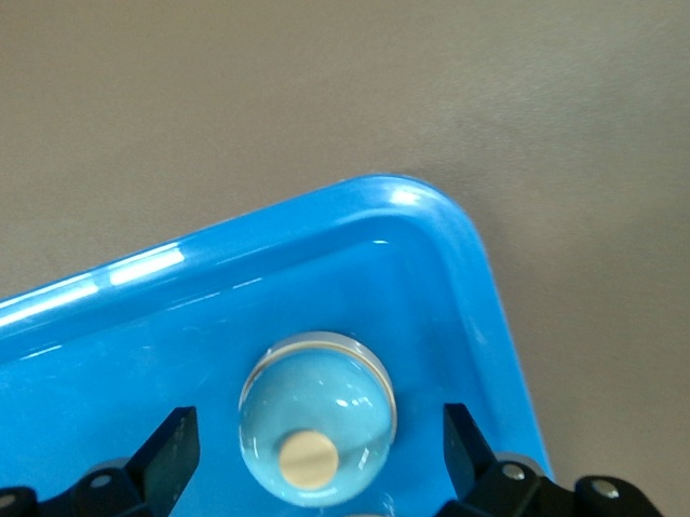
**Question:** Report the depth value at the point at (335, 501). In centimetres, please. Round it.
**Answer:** 15 centimetres

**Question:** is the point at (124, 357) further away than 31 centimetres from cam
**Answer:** No

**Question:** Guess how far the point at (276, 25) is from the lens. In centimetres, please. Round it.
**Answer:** 17 centimetres

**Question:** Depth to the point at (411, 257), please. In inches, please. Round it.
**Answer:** 7 inches

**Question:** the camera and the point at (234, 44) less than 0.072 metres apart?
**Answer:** No

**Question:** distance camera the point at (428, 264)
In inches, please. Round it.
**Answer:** 6 inches

